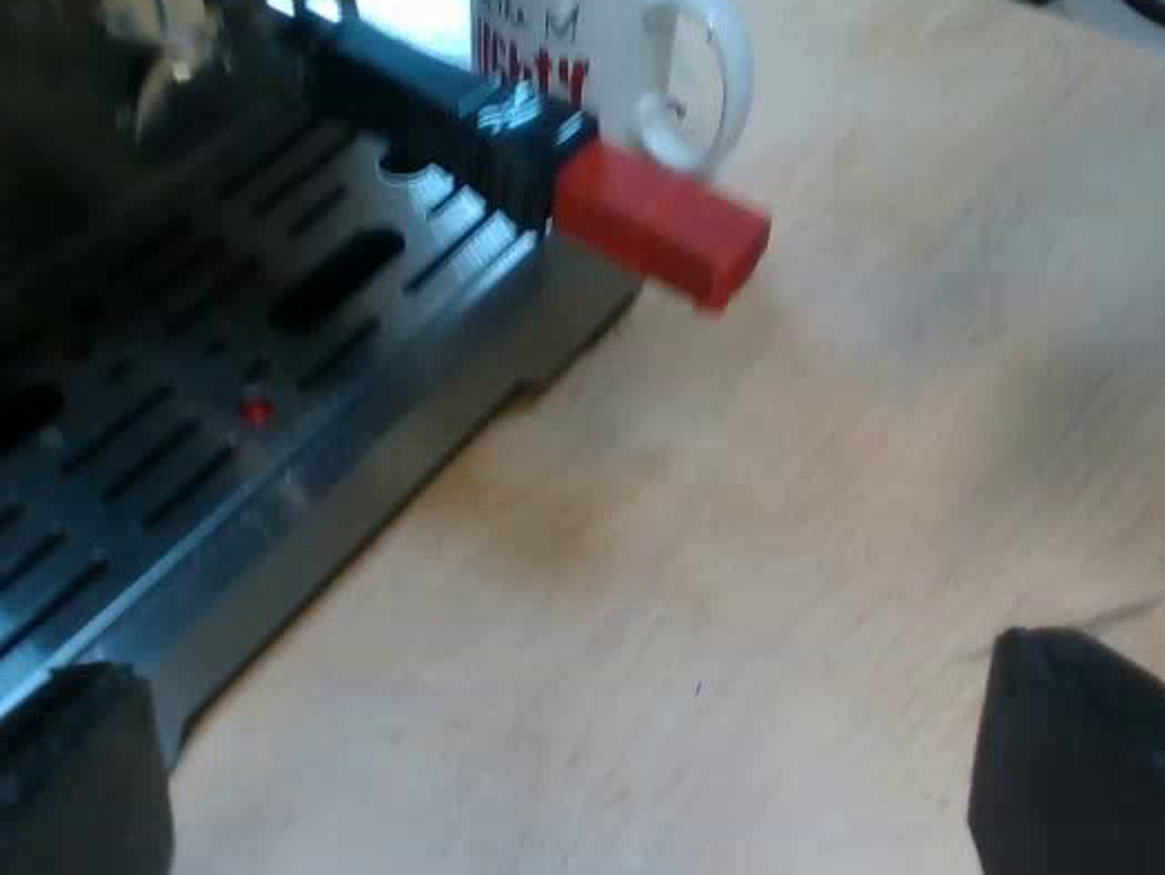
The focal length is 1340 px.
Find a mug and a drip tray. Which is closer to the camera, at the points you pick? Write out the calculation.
Mug: at (582, 14), depth ~ 48.0 cm
Drip tray: at (72, 525), depth ~ 35.8 cm
Compare the depths: 35.8 < 48.0
Closer: drip tray
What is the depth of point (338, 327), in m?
0.406
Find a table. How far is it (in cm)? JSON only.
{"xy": [804, 525], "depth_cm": 43.3}
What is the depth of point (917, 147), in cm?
55.6
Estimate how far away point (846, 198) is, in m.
0.536
